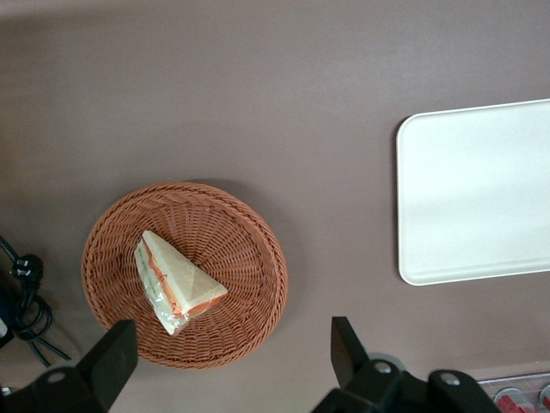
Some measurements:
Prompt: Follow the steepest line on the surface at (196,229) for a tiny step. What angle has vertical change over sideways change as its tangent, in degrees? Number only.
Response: 1

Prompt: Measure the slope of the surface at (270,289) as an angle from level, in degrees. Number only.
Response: 64

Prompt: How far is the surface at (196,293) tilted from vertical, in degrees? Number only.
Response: 1

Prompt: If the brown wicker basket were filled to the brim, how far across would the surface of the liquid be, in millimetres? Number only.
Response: 273

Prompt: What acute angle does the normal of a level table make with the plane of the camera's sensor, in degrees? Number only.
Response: 76

